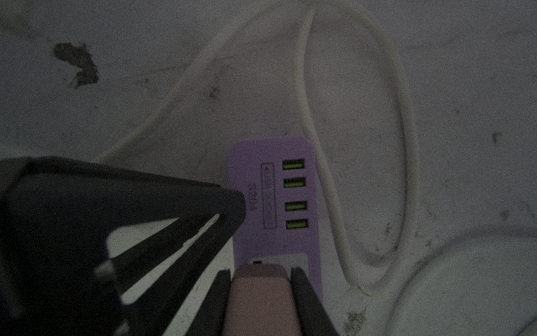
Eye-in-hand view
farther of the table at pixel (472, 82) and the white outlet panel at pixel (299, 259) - The table
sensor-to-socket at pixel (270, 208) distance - 11 cm
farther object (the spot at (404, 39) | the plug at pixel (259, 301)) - The spot at (404, 39)
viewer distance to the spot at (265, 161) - 11 cm
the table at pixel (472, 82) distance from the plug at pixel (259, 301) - 21 cm
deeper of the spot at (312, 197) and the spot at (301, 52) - The spot at (301, 52)
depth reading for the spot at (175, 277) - 8 cm
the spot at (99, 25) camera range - 13 cm
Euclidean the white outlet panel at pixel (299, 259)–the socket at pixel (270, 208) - 3 cm
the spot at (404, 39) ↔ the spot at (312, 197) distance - 13 cm
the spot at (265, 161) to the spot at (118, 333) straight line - 8 cm
